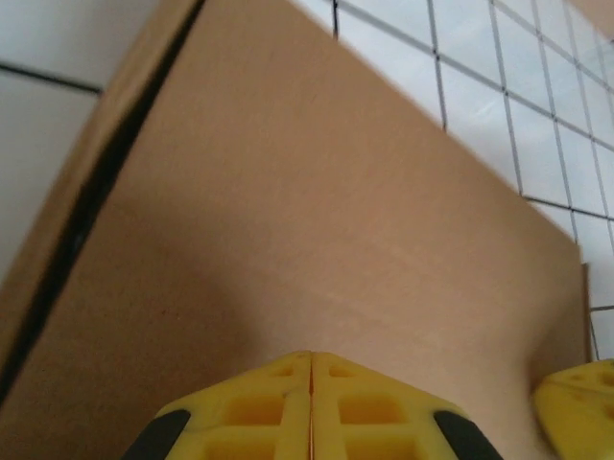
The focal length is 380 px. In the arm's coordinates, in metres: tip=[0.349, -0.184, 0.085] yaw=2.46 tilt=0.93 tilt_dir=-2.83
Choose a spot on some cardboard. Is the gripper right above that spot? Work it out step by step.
Cardboard: pixel (291, 210)
Where the gripper would land: (266, 365)
Gap right in the image ≈ 0.007 m
Gap up in the image ≈ 0.049 m
Image right, in the arm's axes = (cos(yaw), sin(yaw)) = (cos(2.46), sin(2.46)) = (-0.777, 0.630)
Image up, in the arm's axes = (-sin(yaw), cos(yaw)) = (-0.630, -0.777)
Move = gap right × image right + gap up × image up = 0.007 × (-0.777, 0.630) + 0.049 × (-0.630, -0.777) = (-0.036, -0.034) m
Goal = tip + move = (0.349, -0.184) + (-0.036, -0.034) = (0.313, -0.218) m
Distance to move = √((-0.036)² + (-0.034)²) = 0.050 m
Lined up (within 0.02 m)? 0.050 ≥ 0.02, so no
